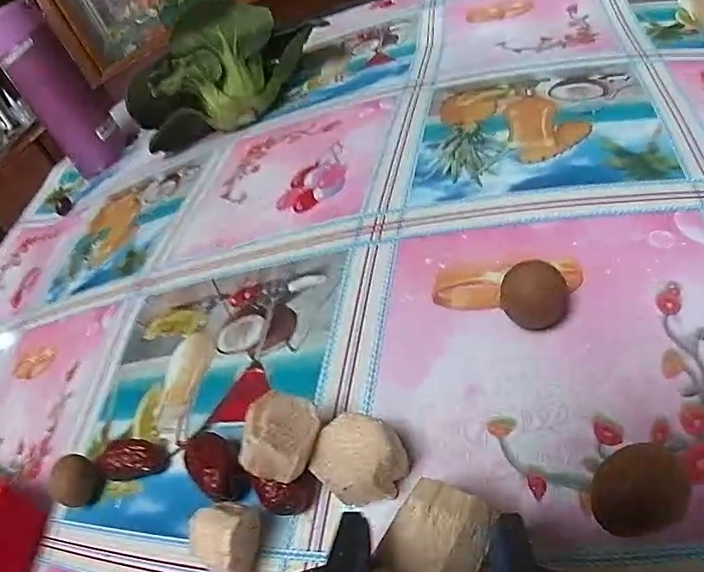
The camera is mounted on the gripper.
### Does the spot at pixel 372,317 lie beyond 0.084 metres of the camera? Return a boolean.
true

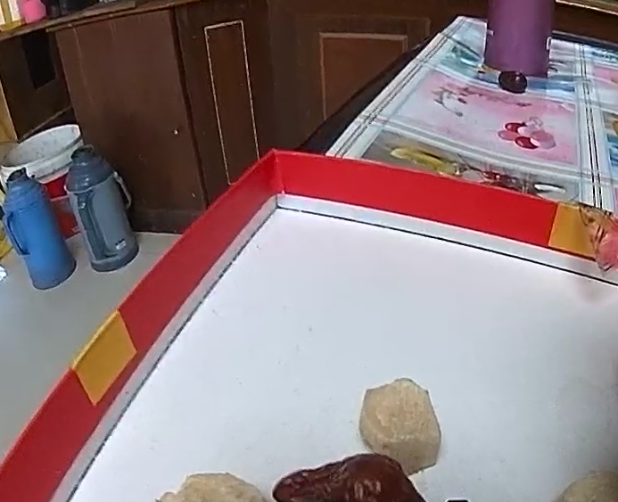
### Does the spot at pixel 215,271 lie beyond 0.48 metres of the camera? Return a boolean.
false

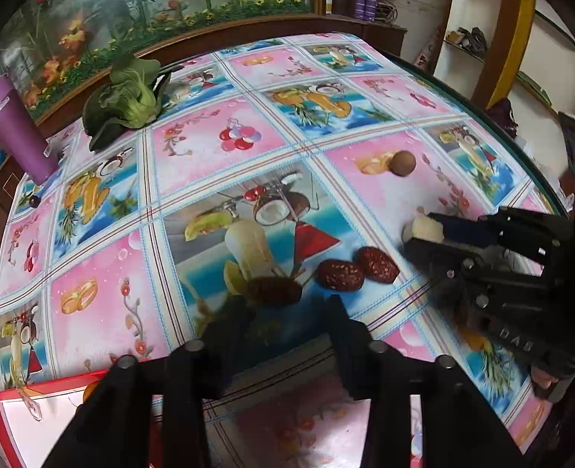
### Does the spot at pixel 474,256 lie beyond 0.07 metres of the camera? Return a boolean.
true

